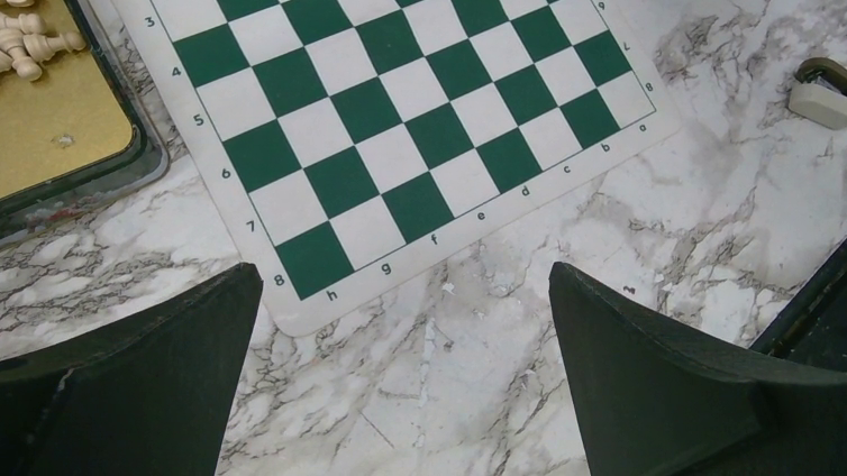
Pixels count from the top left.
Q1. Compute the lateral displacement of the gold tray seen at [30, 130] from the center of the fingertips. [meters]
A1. left by 0.223 meters

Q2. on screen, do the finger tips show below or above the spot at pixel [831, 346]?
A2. above

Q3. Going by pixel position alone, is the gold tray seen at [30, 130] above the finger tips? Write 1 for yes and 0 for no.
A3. 1

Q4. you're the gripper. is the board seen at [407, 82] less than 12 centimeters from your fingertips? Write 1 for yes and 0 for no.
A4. 0

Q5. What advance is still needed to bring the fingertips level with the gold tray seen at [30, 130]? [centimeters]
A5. about 13.7 centimeters

